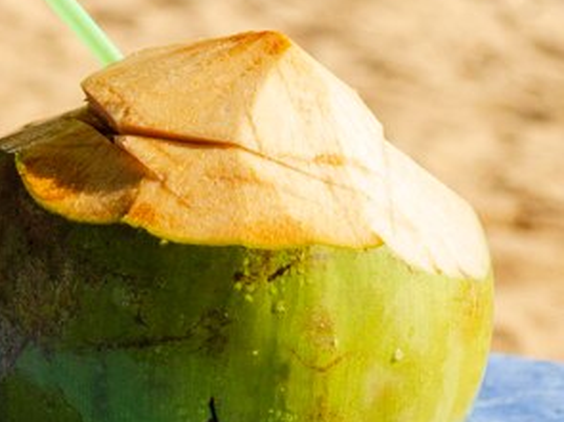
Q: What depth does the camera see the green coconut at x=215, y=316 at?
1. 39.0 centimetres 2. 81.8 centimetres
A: 2
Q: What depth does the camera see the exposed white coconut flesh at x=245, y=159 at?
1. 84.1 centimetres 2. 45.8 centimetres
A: 1
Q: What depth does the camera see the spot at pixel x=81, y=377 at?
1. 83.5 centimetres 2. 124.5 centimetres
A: 1
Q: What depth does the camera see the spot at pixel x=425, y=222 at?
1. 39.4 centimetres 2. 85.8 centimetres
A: 2
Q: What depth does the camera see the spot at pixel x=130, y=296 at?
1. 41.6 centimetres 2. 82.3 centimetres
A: 2
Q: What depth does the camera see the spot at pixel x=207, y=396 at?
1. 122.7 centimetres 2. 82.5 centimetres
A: 2
